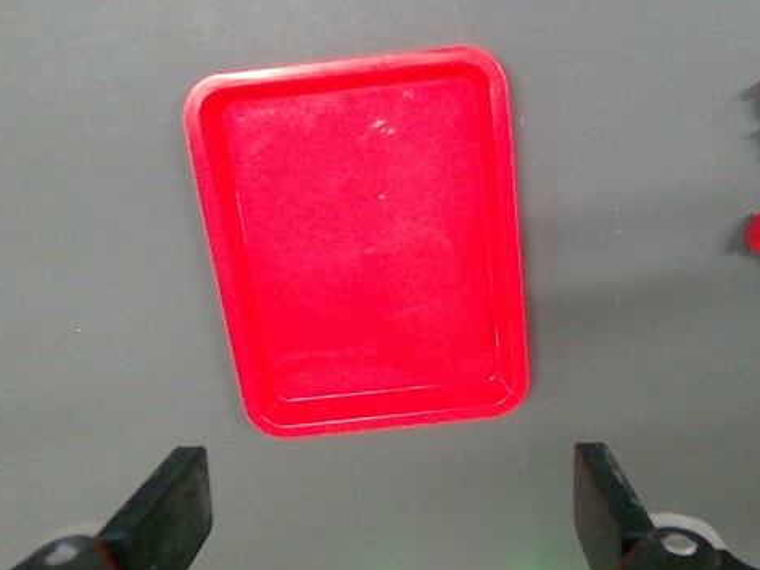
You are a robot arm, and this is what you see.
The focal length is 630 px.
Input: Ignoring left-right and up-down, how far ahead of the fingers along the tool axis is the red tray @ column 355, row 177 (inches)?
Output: 15.3
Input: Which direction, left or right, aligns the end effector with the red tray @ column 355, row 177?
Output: left
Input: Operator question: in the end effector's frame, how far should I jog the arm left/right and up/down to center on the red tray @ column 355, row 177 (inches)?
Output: left by 2.3, up by 3.6
